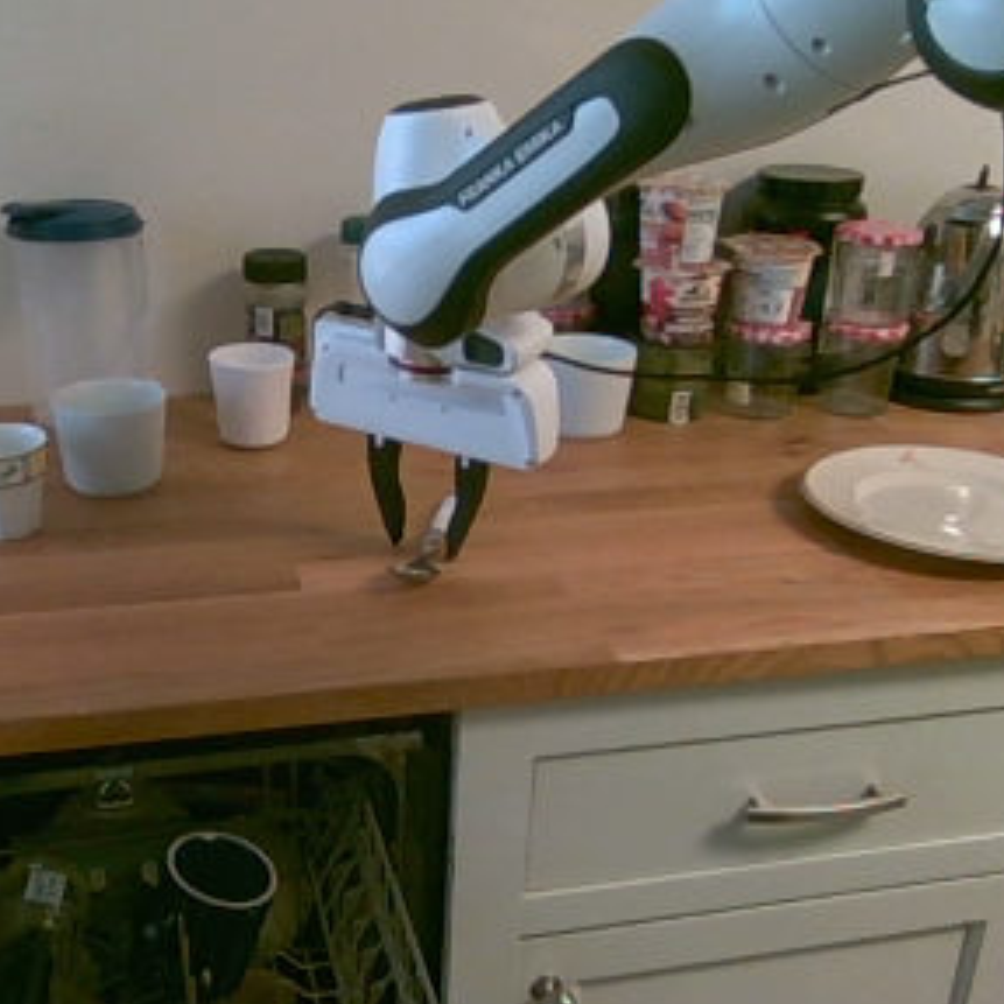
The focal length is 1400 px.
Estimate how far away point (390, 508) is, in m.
1.116
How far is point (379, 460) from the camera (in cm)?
109.9
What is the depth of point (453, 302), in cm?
84.3
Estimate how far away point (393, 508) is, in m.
1.121
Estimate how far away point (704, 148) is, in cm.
74.5
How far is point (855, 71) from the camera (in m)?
0.695
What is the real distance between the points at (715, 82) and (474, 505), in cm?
42.1
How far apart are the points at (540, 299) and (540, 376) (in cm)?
10.6
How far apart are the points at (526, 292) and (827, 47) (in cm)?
24.5
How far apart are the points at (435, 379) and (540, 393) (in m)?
0.081
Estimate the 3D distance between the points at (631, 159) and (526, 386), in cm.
26.1
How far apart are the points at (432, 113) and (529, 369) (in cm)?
19.1
